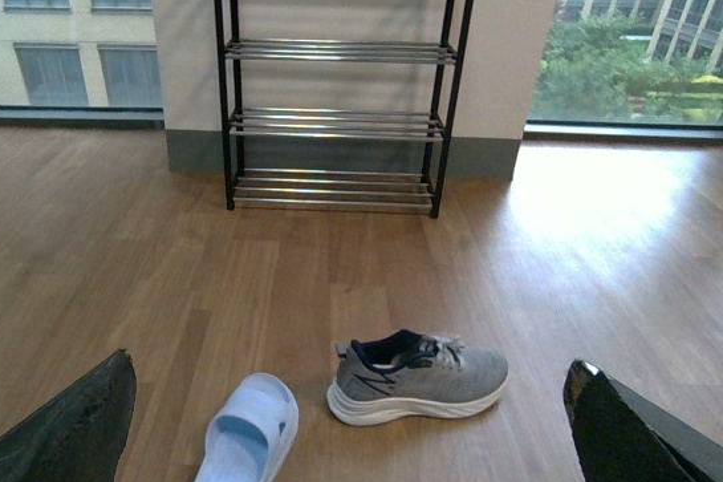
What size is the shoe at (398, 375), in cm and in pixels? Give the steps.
True span ≈ 25.7 cm
Edge pixels: (333, 381), (507, 367)
Apparent span = √((507 - 333)² + (381 - 367)²) = 175 px
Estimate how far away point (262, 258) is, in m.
1.089
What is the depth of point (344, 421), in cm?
72.8
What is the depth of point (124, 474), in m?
0.662
